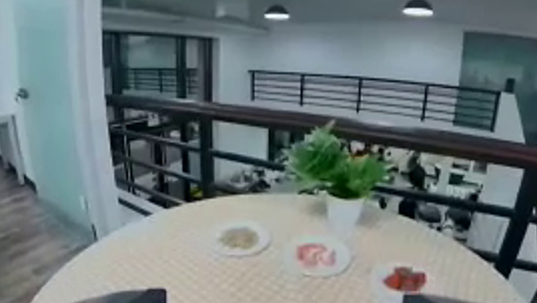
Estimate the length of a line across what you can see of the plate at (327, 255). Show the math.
Physical size ≈ 15.7 cm
Edge pixels: (285, 255), (351, 255)
Size in the image = 351 − 285 = 66 px
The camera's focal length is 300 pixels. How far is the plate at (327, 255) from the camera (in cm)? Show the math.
Depth = focal length × physical size / size in the image = 300 × 15.7 / 66 = 71.4 cm
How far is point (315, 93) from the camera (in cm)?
781.7
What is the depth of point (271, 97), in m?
8.52
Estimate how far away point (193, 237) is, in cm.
74.8
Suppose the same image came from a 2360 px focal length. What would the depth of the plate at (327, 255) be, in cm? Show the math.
Depth = focal length × physical size / size in the image = 2360 × 15.7 / 66 = 561.4 cm
